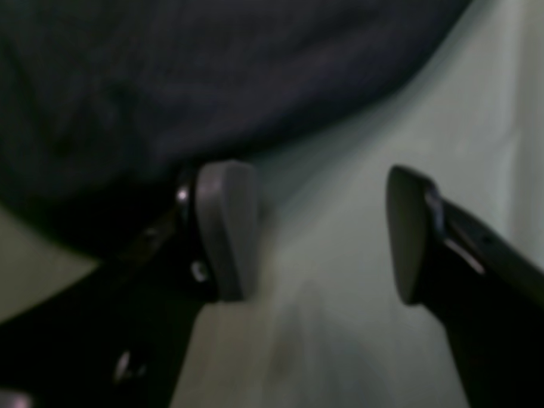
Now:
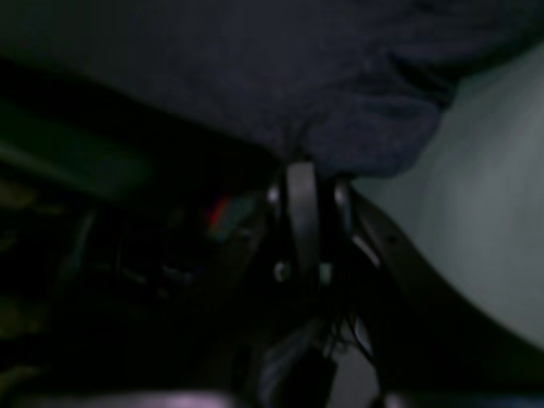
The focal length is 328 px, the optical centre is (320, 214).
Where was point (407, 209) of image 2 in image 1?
[228, 377]
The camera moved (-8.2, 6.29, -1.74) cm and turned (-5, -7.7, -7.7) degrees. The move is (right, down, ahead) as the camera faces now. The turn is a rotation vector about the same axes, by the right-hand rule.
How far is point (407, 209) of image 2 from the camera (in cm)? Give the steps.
Same point in image 1: (228, 377)
Lens distortion: small
Without the rotation = (228, 377) rotated by (5, 7.7, 7.7) degrees = (259, 329)
Disparity in x = 259 - 407 = -148 px
Pixels from centre = 259 - 320 = -61 px
Depth = (focal length × move right - pixels from centre × move ahead) / disparity = (328 × (-8.2) - (-61) × (-1.74)) / (-148) = (-2689.6 - 106.14) / (-148) = -2795.74 / (-148) = 18.9 cm
